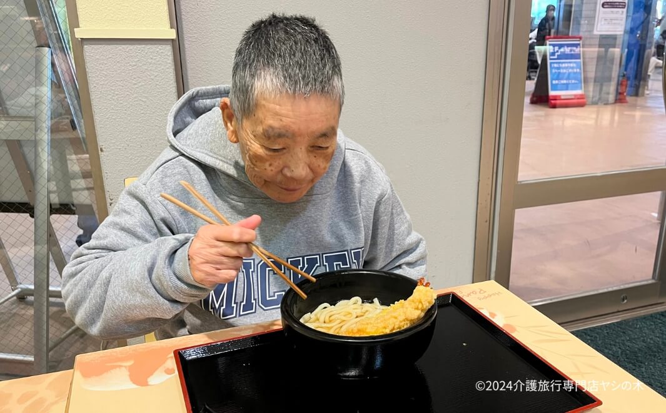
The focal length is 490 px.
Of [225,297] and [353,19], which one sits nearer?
[225,297]

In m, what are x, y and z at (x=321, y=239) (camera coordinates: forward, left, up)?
(1.27, 0.03, -0.09)

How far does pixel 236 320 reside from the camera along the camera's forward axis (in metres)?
1.17

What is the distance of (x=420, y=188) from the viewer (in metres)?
2.28

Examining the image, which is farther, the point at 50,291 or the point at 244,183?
the point at 50,291

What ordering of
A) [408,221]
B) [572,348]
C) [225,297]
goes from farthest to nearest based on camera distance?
[408,221]
[225,297]
[572,348]

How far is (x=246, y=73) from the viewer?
3.13ft

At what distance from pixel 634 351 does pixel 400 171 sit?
1.46 meters

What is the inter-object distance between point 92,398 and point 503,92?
2.03 m

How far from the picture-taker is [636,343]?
2.47 metres

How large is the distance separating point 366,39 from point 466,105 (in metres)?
0.56

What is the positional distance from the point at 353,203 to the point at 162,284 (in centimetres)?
55

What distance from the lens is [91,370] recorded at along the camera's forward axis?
34.7 inches

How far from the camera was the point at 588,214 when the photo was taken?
292 centimetres

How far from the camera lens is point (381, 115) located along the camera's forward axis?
211cm

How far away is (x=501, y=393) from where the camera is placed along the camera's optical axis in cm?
77

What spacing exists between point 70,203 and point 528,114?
6.80ft

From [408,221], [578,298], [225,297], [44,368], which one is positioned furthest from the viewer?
[578,298]

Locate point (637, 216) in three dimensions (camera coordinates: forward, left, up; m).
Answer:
(2.96, -1.85, -0.06)

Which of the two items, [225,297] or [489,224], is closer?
[225,297]

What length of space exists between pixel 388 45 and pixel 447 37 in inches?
10.9

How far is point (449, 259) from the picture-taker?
7.98 ft

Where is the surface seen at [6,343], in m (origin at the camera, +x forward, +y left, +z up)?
(1.99, 1.33, -0.56)
